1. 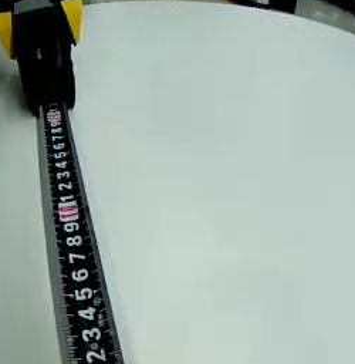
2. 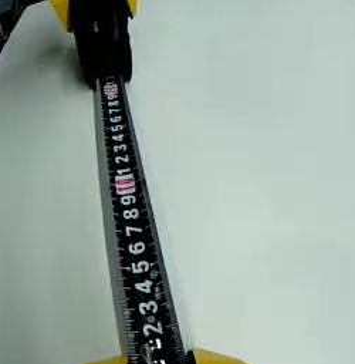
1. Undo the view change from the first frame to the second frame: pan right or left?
right
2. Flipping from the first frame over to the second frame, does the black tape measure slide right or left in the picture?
right
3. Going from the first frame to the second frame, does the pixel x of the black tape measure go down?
no
